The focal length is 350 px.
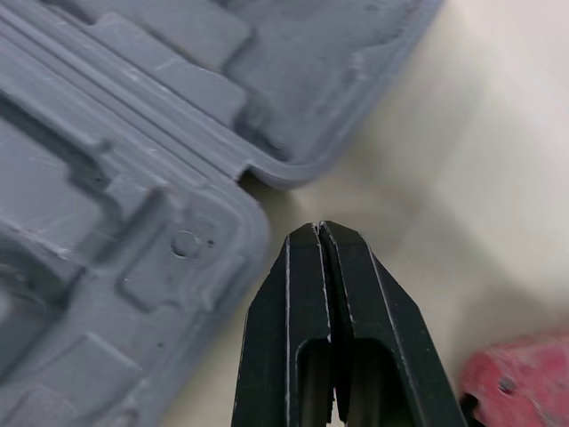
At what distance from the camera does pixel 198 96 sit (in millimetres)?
120

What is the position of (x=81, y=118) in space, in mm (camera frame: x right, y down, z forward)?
(-62, -29, 107)

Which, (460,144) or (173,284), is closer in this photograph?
(173,284)

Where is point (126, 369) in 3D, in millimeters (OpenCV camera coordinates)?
(-44, 43, 97)

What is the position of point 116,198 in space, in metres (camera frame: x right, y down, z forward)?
(-0.050, -0.005, 0.103)

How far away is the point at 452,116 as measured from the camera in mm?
146

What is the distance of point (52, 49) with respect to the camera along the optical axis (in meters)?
0.11

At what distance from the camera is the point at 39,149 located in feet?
0.33

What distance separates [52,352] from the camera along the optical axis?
0.316ft

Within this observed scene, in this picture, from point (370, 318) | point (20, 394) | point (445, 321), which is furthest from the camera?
point (445, 321)

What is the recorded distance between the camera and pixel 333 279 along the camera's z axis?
0.07 metres

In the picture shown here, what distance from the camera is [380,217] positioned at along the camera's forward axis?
0.13 metres

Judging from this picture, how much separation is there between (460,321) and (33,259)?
0.441 feet

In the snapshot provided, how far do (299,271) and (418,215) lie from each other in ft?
0.26

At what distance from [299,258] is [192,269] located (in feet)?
0.15

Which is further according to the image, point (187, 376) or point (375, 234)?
point (375, 234)

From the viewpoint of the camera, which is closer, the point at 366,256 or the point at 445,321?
the point at 366,256

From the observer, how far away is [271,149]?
0.12 metres

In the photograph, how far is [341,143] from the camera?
5.01 inches

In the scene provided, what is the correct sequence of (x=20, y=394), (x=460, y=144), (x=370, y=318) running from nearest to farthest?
(x=370, y=318) → (x=20, y=394) → (x=460, y=144)

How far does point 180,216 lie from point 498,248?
116 millimetres

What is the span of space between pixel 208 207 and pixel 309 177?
35 millimetres

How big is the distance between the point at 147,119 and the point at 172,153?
14 mm
